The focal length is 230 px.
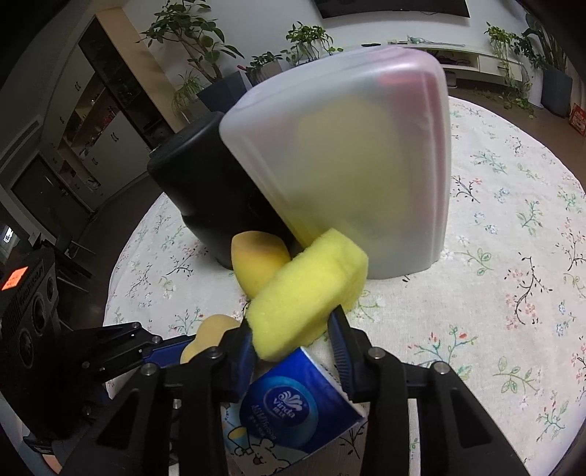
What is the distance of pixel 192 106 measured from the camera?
68.52 inches

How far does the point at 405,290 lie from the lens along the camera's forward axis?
0.131m

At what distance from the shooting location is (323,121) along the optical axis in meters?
0.069

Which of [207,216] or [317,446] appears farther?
[207,216]

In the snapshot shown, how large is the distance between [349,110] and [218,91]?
1.972 metres

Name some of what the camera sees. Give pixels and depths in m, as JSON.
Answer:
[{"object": "tan sponge", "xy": [208, 333], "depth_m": 0.126}, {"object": "bright yellow block sponge", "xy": [307, 293], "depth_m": 0.100}, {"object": "frosted white container", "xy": [351, 161], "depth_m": 0.080}, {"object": "blue tissue pack", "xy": [289, 409], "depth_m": 0.092}]

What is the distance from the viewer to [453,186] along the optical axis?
156 millimetres

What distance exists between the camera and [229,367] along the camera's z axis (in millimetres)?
76

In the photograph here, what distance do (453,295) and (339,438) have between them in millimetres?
111

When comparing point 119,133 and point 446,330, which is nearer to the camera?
point 446,330

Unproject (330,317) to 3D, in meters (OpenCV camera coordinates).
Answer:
(0.019, 0.032, 0.112)

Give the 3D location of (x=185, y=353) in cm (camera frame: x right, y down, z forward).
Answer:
(-7.0, 6.5, 12.5)

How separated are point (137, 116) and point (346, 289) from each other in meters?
2.846

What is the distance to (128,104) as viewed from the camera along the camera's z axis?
1544 millimetres

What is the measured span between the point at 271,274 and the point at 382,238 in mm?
67

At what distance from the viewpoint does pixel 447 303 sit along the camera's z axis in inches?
4.51

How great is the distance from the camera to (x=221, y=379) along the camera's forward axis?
0.229 feet
